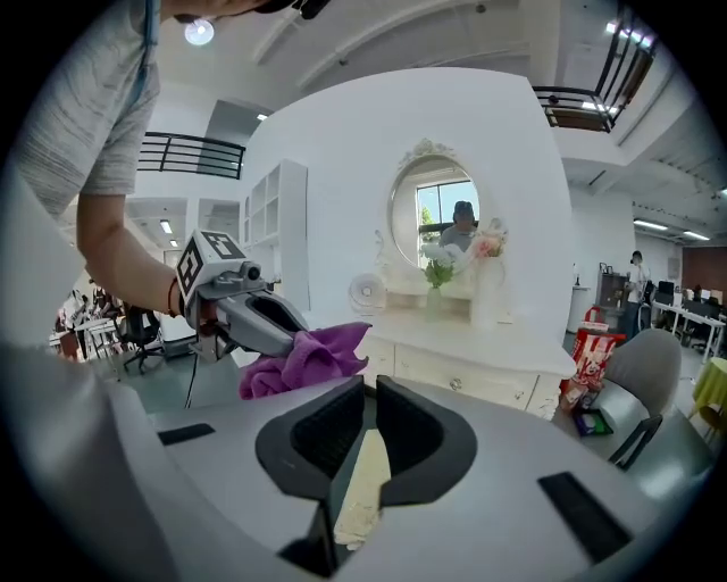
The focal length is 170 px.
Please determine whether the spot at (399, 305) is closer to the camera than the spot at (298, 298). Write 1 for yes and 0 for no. 1
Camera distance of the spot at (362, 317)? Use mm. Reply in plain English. Depth: 729 mm.
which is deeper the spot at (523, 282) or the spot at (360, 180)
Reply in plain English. My answer is the spot at (360, 180).
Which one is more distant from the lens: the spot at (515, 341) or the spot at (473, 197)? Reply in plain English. That's the spot at (473, 197).
